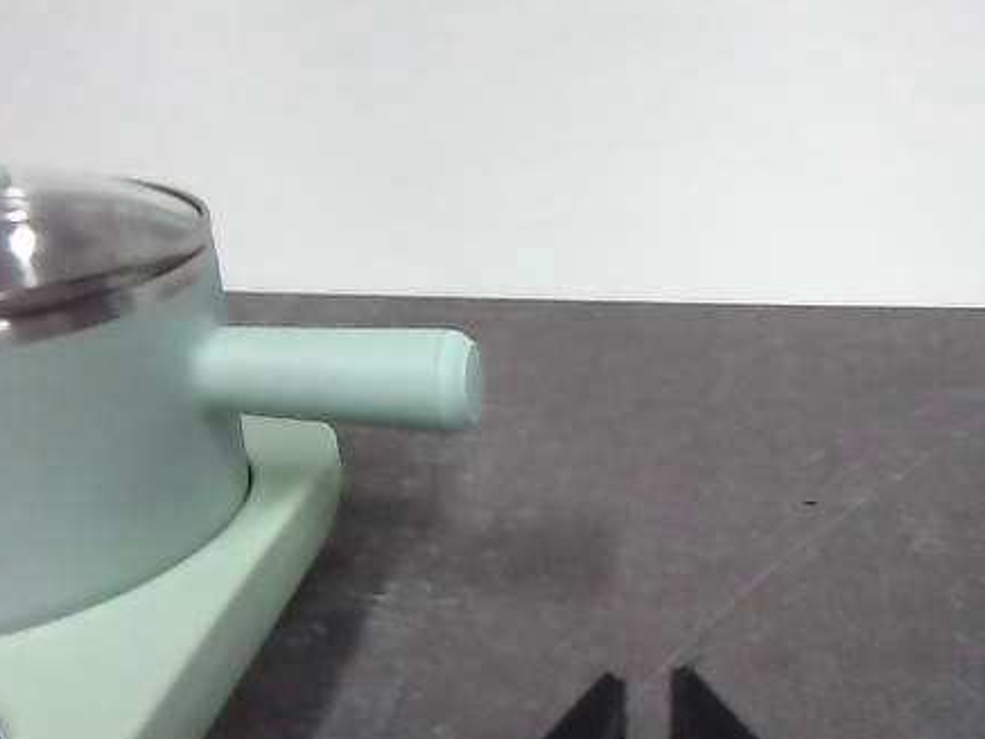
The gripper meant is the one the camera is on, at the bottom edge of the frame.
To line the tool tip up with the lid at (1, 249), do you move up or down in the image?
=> The answer is up.
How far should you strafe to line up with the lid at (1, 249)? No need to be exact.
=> Close to 0.17 m left.
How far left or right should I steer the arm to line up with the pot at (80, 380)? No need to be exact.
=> Best guess: 0.15 m left.
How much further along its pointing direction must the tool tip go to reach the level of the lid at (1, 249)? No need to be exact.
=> 0.17 m forward.
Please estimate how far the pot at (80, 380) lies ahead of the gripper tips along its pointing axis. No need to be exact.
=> The pot at (80, 380) is 0.16 m ahead.
